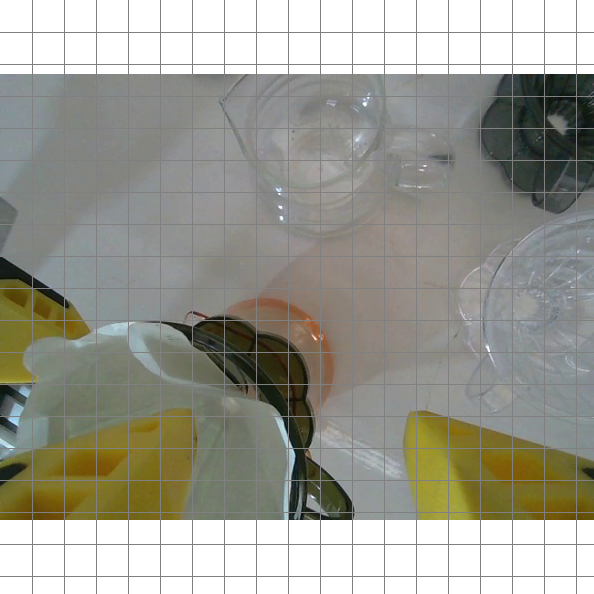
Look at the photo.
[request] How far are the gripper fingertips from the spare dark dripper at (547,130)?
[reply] About 191 millimeters
